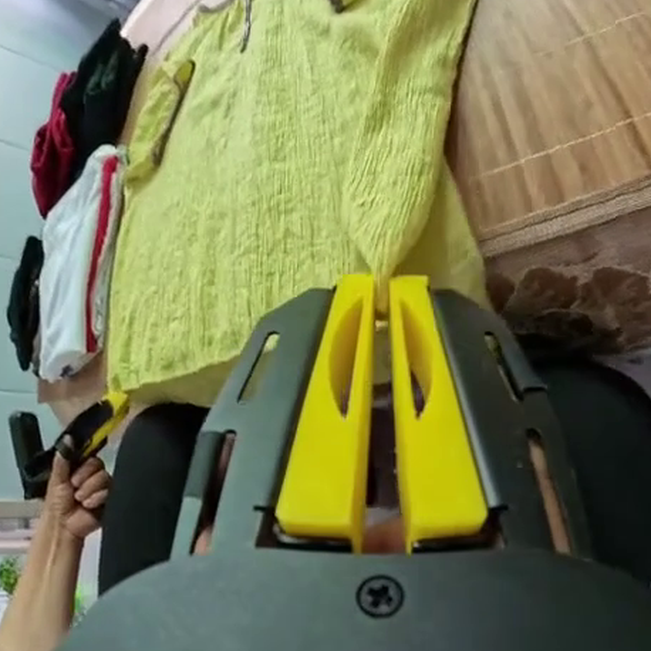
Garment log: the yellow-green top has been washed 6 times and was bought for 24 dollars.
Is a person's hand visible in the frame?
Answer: Yes, a hand is visible.
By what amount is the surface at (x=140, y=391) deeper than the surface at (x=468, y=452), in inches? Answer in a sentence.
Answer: The surface at (x=140, y=391) is farther from the camera than the surface at (x=468, y=452) by 19.8 inches.
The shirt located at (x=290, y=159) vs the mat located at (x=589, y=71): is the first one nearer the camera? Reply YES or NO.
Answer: NO
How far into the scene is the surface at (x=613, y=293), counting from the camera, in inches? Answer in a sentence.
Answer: Relative to the camera, the surface at (x=613, y=293) sits at a depth of 8.6 inches.
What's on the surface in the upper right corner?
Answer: It's a tan bamboo-style mat.
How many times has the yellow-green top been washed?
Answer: It has been washed 6 times.
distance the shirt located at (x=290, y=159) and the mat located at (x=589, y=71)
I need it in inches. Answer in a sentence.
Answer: The segment joining the shirt located at (x=290, y=159) and the mat located at (x=589, y=71) has a length of 11.1 inches.
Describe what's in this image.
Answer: A gripper with yellow fingers holds part of a yellow-green garment spread over a bamboo-style mat, while a hand at the left holds a second gripper and folded clothes sit nearby.
